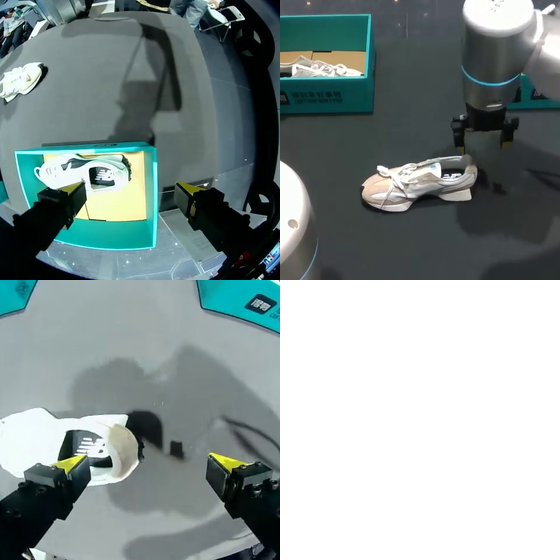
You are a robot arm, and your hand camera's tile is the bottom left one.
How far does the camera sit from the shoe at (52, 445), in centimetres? About 26.5 cm
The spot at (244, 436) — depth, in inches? About 10.8 in
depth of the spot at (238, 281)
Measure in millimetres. About 154 mm
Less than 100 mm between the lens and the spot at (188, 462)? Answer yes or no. No
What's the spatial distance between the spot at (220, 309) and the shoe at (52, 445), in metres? About 0.416 m
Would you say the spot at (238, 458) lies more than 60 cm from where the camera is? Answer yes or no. No
